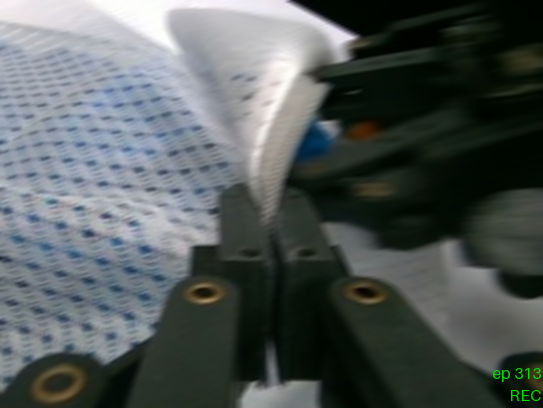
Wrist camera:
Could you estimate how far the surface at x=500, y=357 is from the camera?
21.0 cm
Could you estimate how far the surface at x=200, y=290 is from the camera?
7.3 cm
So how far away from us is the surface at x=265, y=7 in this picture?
40.4 cm
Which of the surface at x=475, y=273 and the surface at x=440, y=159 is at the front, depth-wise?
the surface at x=440, y=159
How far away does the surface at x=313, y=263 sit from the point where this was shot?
7.8 cm
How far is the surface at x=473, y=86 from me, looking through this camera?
13.6 cm
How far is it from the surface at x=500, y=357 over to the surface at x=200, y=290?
18.3 cm
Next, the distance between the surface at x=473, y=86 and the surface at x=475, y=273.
13.1 cm
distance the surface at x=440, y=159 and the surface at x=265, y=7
33.3 cm
